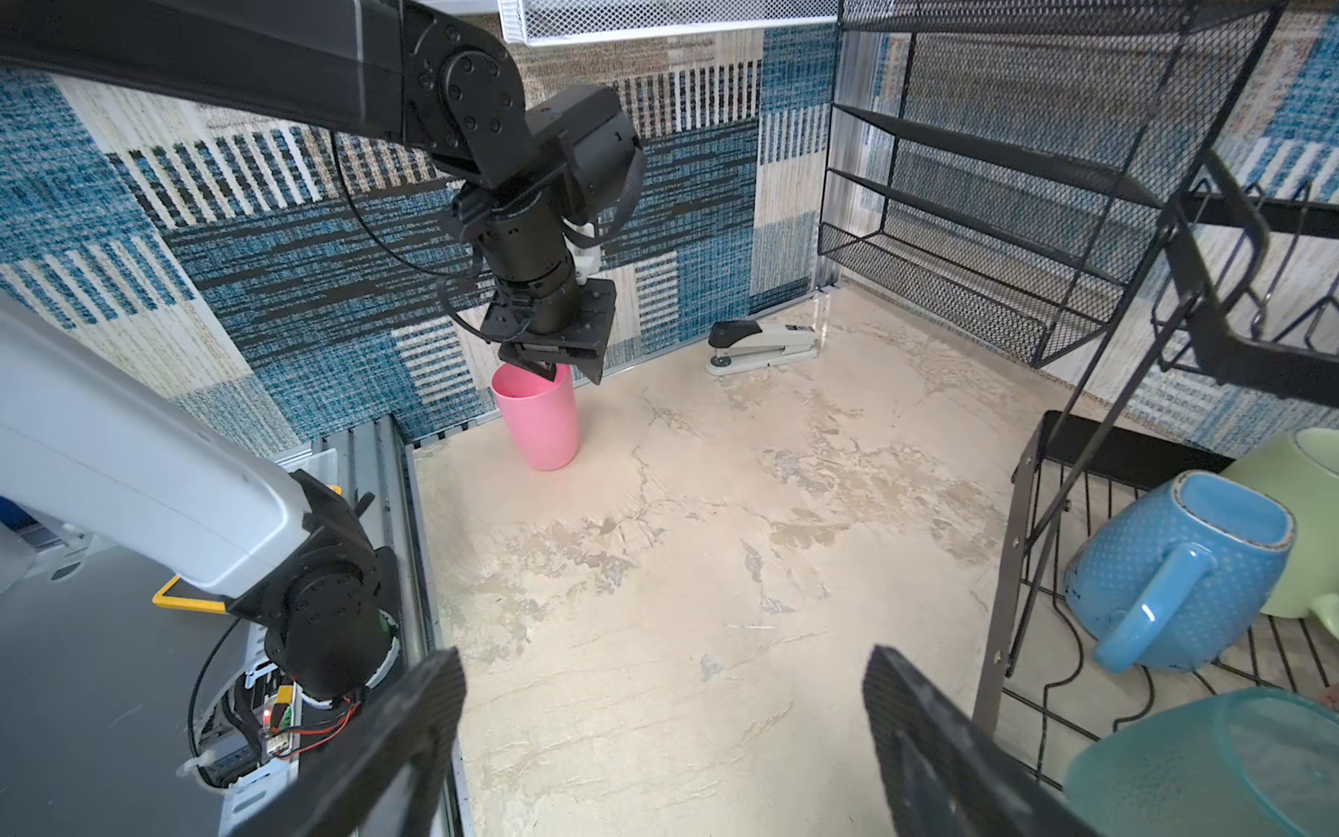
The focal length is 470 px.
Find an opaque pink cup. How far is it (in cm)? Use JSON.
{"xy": [540, 421], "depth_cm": 47.7}
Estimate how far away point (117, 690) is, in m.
0.373
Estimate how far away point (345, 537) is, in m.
0.294
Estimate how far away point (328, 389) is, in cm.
57.2
